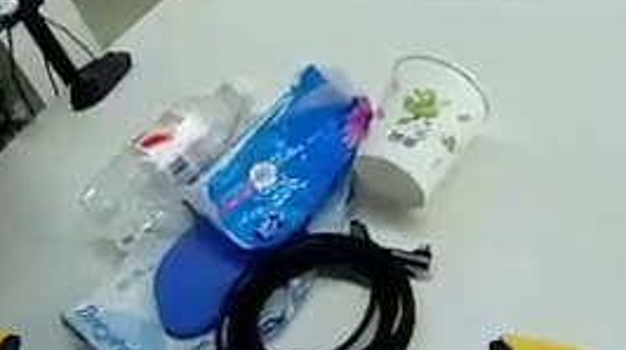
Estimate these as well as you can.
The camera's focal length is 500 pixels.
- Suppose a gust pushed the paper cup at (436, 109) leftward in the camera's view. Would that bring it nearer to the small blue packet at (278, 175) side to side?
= yes
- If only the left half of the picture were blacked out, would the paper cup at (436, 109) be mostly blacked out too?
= no
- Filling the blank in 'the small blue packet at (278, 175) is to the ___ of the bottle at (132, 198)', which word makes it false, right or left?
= left
